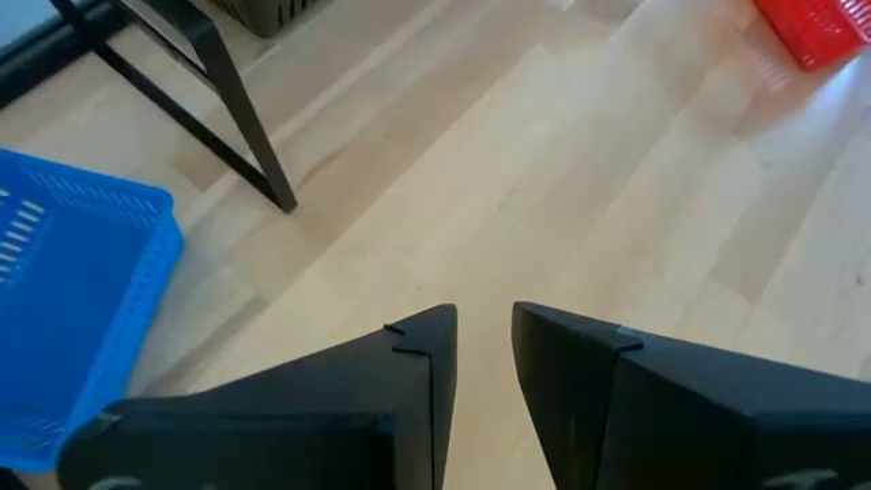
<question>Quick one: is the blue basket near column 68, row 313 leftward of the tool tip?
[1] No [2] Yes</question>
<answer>2</answer>
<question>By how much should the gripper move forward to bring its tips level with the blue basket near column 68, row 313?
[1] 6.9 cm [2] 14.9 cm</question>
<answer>2</answer>
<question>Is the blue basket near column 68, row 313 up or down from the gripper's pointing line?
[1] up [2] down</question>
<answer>2</answer>
